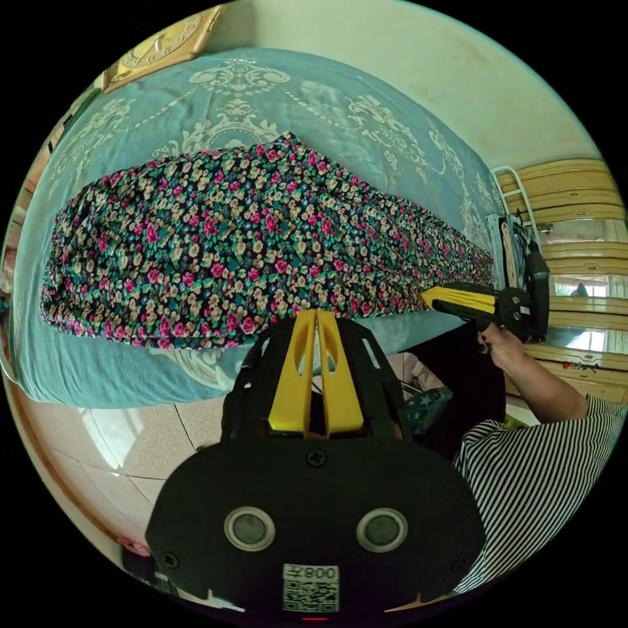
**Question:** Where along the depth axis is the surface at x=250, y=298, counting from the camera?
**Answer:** roughly 0.24m

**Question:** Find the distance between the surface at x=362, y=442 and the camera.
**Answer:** roughly 0.05m

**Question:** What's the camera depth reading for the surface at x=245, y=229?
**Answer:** roughly 0.23m

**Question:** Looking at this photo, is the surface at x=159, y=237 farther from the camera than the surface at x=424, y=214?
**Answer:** no

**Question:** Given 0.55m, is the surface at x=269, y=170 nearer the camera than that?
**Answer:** yes

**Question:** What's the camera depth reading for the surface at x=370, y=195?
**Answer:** roughly 0.30m

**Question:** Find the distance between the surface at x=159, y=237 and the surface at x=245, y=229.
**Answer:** roughly 0.13m

